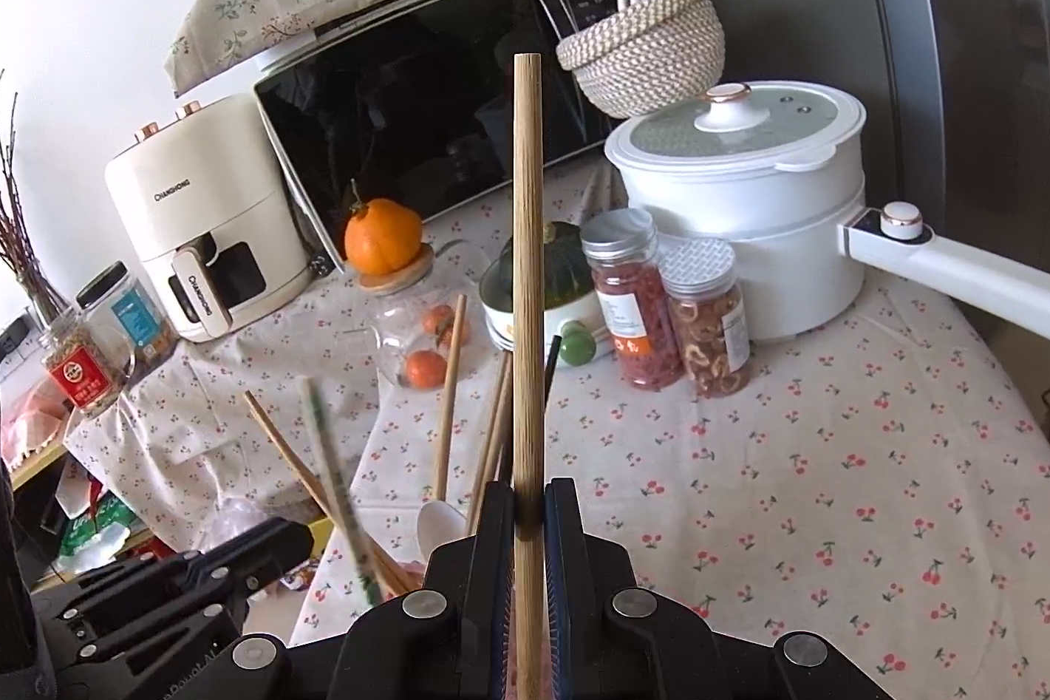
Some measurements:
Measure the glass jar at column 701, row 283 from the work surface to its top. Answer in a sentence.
In this pose, the height of the glass jar at column 701, row 283 is 4.7 in.
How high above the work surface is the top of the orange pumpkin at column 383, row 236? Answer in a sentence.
Measured up from the work surface, the highest point of the orange pumpkin at column 383, row 236 is at 7.7 in.
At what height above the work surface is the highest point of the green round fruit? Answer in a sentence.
Measured up from the work surface, the highest point of the green round fruit is at 2.7 in.
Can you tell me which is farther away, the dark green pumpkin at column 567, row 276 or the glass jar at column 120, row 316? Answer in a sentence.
Comparing the glass jar at column 120, row 316 and the dark green pumpkin at column 567, row 276, the more distant object is the glass jar.
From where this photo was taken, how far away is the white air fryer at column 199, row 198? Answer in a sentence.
The z-distance from the camera to the white air fryer at column 199, row 198 is 22.5 in.
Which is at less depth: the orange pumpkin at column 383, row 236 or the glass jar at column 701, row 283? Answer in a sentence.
Checking the orange pumpkin at column 383, row 236 against the glass jar at column 701, row 283, the one with less depth is the glass jar.
